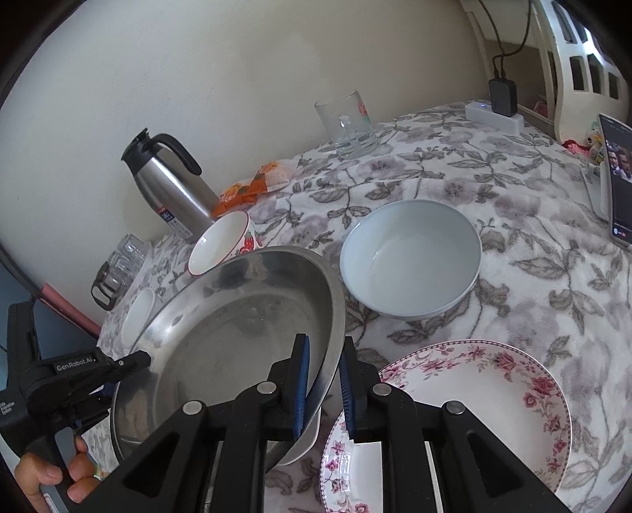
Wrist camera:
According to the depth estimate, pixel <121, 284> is 58 centimeters from the camera.
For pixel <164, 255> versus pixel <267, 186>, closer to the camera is pixel <267, 186>.
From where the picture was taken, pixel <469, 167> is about 26 centimeters away.
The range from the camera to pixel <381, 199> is 30 centimeters.
